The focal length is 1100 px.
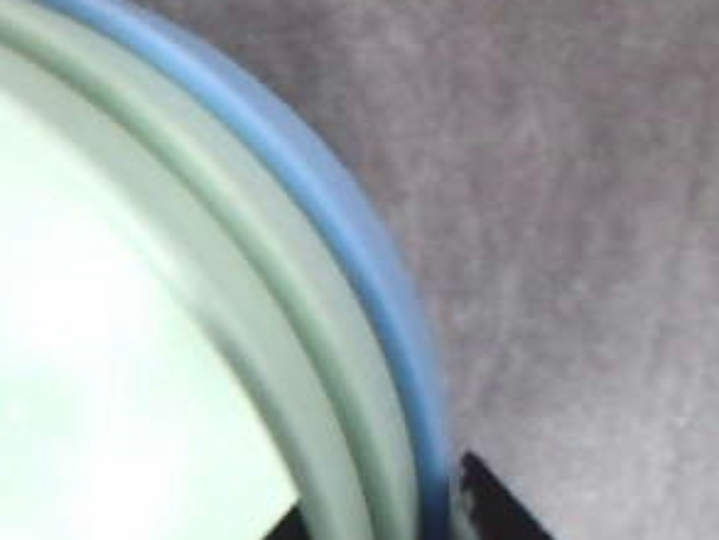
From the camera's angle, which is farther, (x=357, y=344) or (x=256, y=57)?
(x=256, y=57)

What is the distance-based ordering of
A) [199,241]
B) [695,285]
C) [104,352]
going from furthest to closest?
[695,285], [104,352], [199,241]

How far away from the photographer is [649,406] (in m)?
0.179

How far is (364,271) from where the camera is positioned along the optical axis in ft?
0.397

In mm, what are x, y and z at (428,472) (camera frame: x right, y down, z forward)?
(8, 23, 123)

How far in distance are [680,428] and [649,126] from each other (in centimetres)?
4.9

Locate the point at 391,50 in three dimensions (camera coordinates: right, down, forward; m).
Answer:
(0.005, -0.037, 0.188)

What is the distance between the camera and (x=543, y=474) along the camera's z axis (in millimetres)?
185

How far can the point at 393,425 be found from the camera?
118 mm

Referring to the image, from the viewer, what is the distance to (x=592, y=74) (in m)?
0.179

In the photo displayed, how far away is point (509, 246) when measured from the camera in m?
0.184

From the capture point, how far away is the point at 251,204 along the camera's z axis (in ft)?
0.347

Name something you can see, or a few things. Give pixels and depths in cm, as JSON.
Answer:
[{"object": "blue bowl", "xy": [393, 300], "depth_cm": 12.5}]

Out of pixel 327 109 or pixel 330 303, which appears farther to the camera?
pixel 327 109

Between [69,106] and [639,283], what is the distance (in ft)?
0.349

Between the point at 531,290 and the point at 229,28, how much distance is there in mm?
70

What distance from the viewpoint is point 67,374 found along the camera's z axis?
15.4cm

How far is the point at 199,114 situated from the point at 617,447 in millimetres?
99
